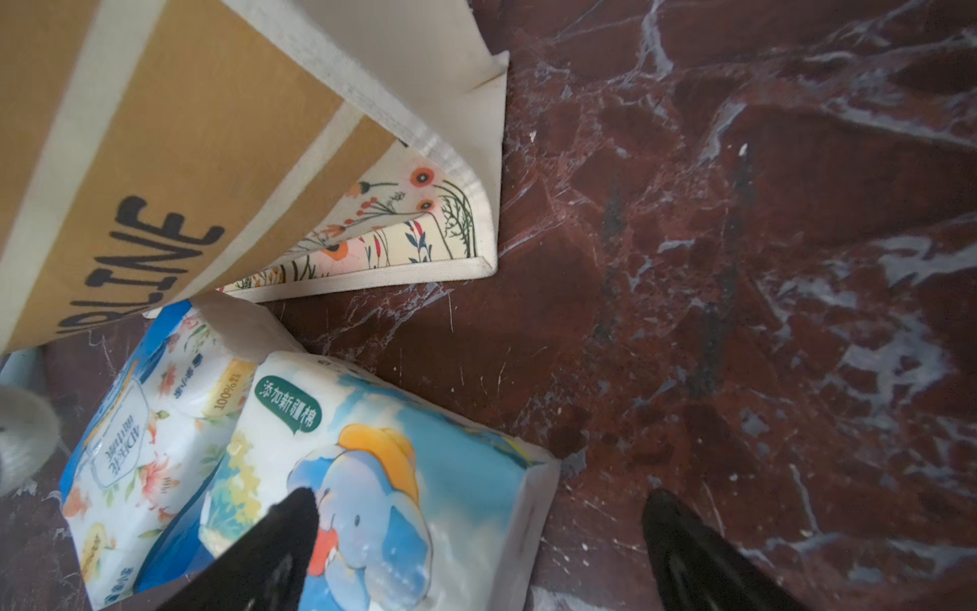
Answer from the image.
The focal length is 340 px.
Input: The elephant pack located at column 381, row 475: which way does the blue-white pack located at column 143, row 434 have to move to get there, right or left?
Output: right
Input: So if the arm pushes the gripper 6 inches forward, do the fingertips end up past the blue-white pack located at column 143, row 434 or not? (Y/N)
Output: Y
